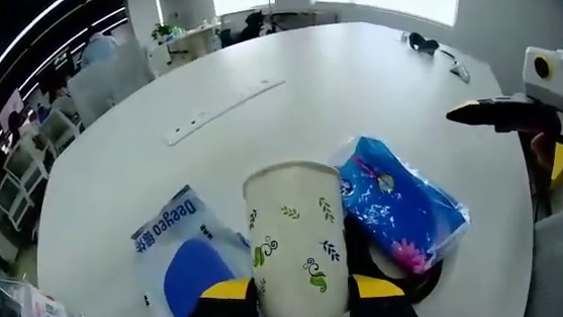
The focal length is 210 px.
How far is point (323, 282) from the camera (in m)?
0.094
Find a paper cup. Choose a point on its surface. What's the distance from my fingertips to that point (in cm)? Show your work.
Where the fingertips would meet: pixel (291, 271), depth ≈ 12.4 cm
Paper cup: pixel (293, 238), depth ≈ 10.0 cm
Forward = object depth - fingertip depth = 10.0 - 12.4 = -2.4 cm
Right of the fingertips ≈ 0.2 cm
Down from the fingertips ≈ -2.7 cm
Total distance = √(forward² + right² + down²) = √((-2.4)² + 0.2² + (-2.7)²) = 3.6 cm
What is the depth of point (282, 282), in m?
0.095
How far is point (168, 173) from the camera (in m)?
0.277
